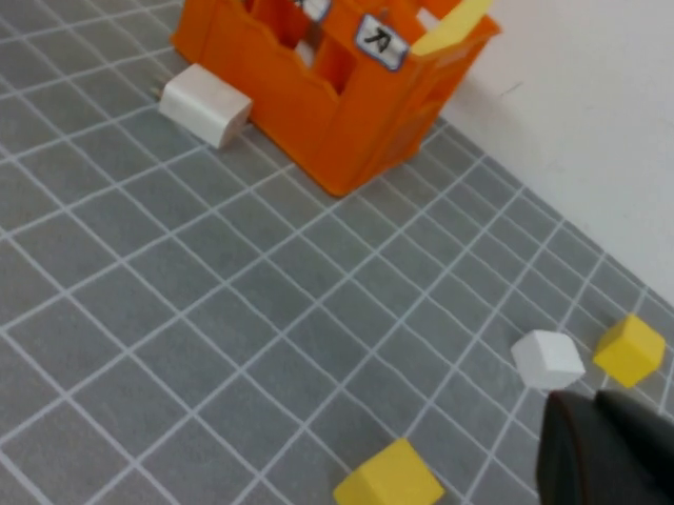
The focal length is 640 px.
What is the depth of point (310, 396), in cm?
36.7
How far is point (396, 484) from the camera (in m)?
0.312
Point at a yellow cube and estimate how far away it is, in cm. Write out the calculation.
Pixel: (630, 349)
Opposite edges: (610, 375), (650, 328)
Span in the image = sqrt((650 - 610)**2 + (375 - 328)**2) = 62 px
Actual span ~ 4.6 cm
Depth = focal length * actual span / span in the image = 640 * 4.6 / 62 = 47.5 cm
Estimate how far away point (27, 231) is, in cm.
36.0
